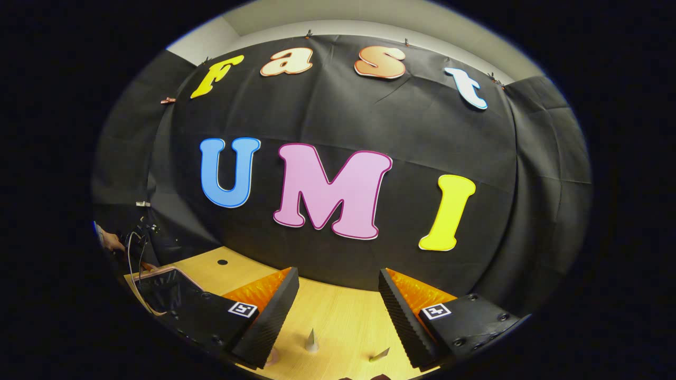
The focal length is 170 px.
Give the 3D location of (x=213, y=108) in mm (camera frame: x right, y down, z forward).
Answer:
(-543, -422, 483)

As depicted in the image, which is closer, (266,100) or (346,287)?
(266,100)

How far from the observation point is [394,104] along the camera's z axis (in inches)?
18.18

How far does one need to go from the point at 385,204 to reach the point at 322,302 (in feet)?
1.57

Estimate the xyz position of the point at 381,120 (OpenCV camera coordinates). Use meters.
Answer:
(0.131, -0.263, 0.472)

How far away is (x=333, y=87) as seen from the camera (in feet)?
1.55

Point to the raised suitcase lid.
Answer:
(163, 287)

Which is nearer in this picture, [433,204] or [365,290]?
[433,204]

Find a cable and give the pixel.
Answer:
[129, 255]

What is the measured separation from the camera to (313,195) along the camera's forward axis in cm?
51.9

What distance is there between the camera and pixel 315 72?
1.549 ft

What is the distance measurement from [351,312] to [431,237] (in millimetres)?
420

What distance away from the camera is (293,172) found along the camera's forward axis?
1.695ft

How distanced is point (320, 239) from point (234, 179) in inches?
16.04

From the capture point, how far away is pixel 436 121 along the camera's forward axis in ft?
1.47

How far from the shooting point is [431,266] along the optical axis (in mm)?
516

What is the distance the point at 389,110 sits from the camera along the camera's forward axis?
0.47 meters

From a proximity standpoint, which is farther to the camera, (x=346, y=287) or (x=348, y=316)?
(x=346, y=287)

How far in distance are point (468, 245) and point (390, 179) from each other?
436mm
